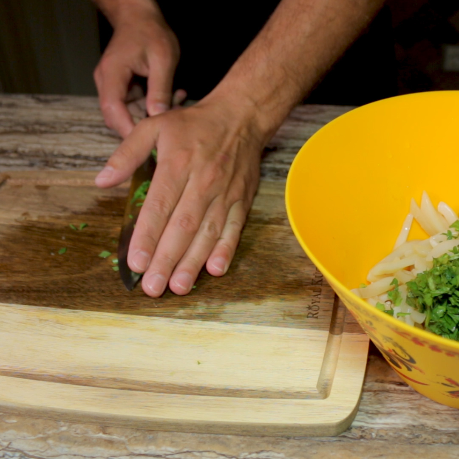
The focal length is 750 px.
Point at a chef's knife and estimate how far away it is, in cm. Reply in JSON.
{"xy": [132, 217], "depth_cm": 66.4}
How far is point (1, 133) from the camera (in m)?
0.812
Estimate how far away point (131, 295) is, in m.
0.608
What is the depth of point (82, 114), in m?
0.847
